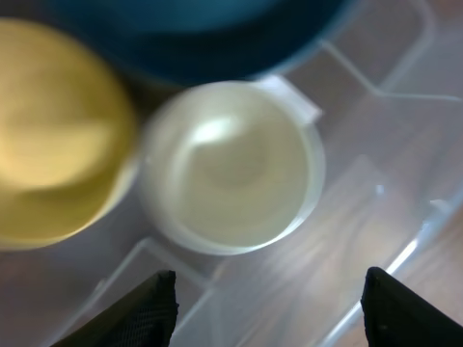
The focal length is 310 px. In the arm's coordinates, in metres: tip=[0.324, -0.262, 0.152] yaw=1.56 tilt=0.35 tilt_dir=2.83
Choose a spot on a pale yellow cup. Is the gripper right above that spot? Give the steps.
Pale yellow cup: at (44, 126)
Going straight down, the gripper lands at: (240, 192)
Offset right in the picture ≈ -0.131 m
Offset up in the picture ≈ 0.050 m
Picture right, in the arm's axes = (cos(yaw), sin(yaw)) = (cos(1.56), sin(1.56)) = (0.011, 1.000)
Picture up, in the arm's axes = (-sin(yaw), cos(yaw)) = (-1.000, 0.011)
Move = offset right · picture right + offset up · picture up = -0.131 · (0.011, 1.000) + 0.050 · (-1.000, 0.011) = (-0.051, -0.130) m
New position = tip + move = (0.324, -0.262) + (-0.051, -0.130) = (0.273, -0.392) m
Distance to move = √((-0.051)² + (-0.130)²) = 0.140 m
Lined up (within 0.02 m)? 0.140 ≥ 0.02, so no
